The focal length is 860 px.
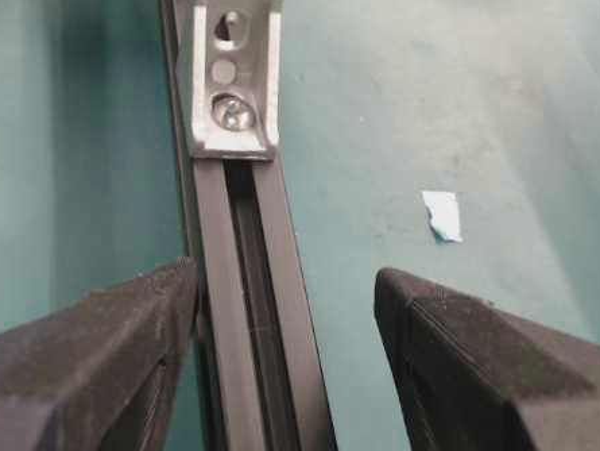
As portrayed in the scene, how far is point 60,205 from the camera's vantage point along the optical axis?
20.7 centimetres

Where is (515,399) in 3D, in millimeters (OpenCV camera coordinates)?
(24, 19, 94)

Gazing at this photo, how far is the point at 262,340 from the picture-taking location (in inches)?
6.14

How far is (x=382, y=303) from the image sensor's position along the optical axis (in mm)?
164

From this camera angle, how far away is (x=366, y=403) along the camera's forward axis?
7.68 inches

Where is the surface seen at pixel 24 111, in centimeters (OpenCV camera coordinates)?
(-7.2, -3.0, 22.3)

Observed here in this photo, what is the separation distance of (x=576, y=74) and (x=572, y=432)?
0.763 ft

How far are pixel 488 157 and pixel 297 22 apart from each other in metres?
0.075

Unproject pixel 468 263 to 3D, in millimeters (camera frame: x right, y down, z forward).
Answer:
(45, 10, 231)

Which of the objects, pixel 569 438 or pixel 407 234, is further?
pixel 407 234

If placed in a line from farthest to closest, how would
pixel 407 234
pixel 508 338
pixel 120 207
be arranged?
pixel 407 234 > pixel 120 207 > pixel 508 338

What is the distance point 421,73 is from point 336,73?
30 mm

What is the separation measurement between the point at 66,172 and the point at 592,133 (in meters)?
0.168

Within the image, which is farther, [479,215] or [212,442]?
[479,215]

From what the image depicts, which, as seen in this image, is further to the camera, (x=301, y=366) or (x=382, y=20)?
(x=382, y=20)

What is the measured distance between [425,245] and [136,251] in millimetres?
78

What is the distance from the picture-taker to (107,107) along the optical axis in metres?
0.232

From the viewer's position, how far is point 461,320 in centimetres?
12.4

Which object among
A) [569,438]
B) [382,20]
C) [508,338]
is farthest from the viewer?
[382,20]

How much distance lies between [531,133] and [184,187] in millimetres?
133

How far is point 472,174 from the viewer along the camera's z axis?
25.3cm

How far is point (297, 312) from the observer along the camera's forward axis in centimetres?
15.8

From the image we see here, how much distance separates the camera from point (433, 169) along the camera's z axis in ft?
0.823
